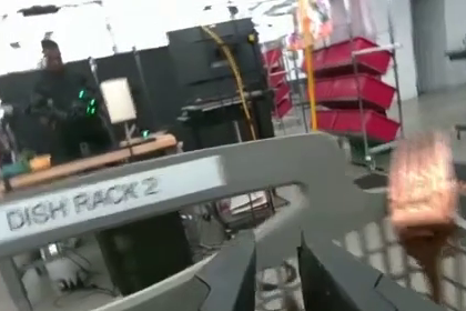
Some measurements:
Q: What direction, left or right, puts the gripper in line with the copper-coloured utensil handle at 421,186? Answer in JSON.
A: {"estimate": "right"}
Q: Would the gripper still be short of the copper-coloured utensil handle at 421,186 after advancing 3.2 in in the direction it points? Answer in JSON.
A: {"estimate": false}
